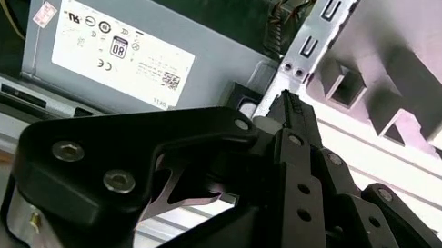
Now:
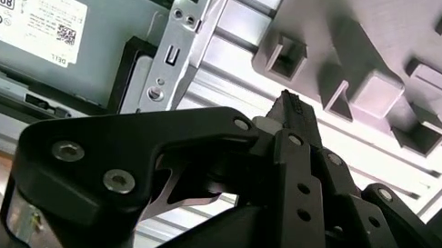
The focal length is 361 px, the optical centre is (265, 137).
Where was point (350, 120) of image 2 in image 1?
[402, 145]
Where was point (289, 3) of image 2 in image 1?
[346, 33]
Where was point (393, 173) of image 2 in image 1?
[433, 191]
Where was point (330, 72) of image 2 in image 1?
[383, 98]
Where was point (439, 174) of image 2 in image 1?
out of view
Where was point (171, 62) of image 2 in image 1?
hidden
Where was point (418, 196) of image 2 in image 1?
out of view
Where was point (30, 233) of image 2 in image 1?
on the gripper
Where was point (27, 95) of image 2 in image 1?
hidden
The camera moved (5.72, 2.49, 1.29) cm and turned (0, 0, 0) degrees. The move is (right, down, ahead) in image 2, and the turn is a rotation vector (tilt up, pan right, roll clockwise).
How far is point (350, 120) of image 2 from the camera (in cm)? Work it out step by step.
Match in image 1: (402, 145)
Lens distortion: small
With the camera's turn undone = (402, 145) rotated by (0, 0, 0) degrees = (402, 145)
Shift in x = 402 - 350 = 52 px
Pixels from centre = 402 - 265 = 137 px
Depth = (focal length * move right - pixels from centre * move ahead) / shift = (361 * 5.72 - 137 * 1.29) / 52 = (2064.92 - 176.73) / 52 = 1888.19 / 52 = 36.3 cm
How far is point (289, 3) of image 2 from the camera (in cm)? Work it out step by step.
Match in image 1: (346, 33)
Lens distortion: small
With the camera's turn undone = (346, 33) rotated by (0, 0, 0) degrees = (346, 33)
Shift in x = 346 - 289 = 57 px
Pixels from centre = 346 - 265 = 81 px
Depth = (focal length * move right - pixels from centre * move ahead) / shift = (361 * 5.72 - 81 * 1.29) / 57 = (2064.92 - 104.49) / 57 = 1960.43 / 57 = 34.4 cm
